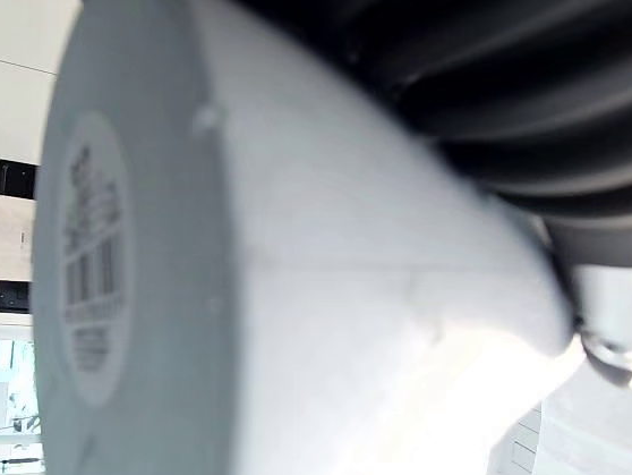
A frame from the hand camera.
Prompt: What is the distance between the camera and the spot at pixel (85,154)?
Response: 7.1 centimeters

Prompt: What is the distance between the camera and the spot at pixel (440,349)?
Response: 6.1 centimeters

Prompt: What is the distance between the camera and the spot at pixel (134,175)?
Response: 6.0 centimeters

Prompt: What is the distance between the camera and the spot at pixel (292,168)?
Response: 5.2 centimeters

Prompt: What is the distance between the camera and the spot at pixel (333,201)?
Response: 5.3 centimeters

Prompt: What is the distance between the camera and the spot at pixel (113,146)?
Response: 6.4 centimeters

